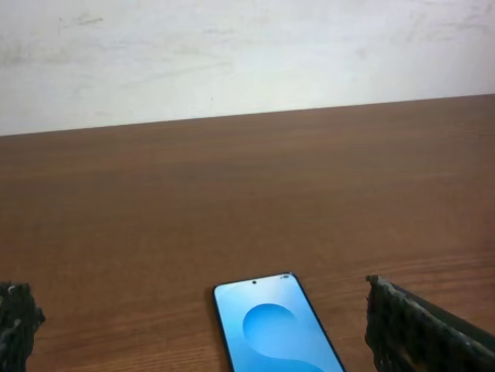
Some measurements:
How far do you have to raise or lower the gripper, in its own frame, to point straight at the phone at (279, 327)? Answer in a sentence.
The up/down offset of the phone at (279, 327) from the tool axis, in gripper coordinates, is 15.5 cm down.

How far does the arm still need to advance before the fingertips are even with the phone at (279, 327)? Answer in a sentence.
Depth-wise, along the approach, the phone at (279, 327) lies in front of the fingers by 12.5 cm.

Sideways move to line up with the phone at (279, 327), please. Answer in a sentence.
In the left-right direction, the phone at (279, 327) is displaced from the claw by 5.9 cm right.

